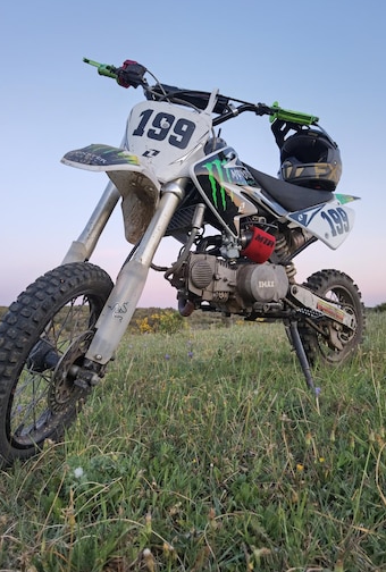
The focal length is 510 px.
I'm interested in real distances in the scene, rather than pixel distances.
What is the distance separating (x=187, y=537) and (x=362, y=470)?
766 mm

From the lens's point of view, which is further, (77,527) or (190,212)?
(190,212)

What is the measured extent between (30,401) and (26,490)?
0.71 metres

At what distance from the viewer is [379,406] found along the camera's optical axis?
237 centimetres

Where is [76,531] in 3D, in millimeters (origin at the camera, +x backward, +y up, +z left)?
(-1472, -708, 336)

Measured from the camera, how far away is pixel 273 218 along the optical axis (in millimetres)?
3572

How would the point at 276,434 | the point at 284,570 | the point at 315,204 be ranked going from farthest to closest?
the point at 315,204 → the point at 276,434 → the point at 284,570

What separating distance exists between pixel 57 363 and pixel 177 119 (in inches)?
60.8

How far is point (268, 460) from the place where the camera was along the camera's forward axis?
2.05 metres

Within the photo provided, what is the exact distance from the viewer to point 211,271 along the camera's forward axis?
292 cm

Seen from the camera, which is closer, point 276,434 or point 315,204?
point 276,434

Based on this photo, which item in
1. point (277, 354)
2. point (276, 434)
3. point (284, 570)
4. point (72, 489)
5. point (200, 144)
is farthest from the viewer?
point (277, 354)

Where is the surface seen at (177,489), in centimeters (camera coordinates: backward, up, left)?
(-180, -72, 5)

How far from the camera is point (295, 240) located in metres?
3.82

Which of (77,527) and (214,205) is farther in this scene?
(214,205)

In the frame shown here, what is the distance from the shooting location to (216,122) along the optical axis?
10.8ft

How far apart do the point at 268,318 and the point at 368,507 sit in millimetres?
1930

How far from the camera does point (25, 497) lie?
72.6 inches

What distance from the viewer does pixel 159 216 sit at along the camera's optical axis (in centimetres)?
265

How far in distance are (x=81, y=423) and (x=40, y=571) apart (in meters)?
1.11

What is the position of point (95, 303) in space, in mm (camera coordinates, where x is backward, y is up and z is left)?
(-2571, -89, 495)

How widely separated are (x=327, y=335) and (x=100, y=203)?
2151 mm

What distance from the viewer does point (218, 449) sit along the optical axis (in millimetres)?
2159
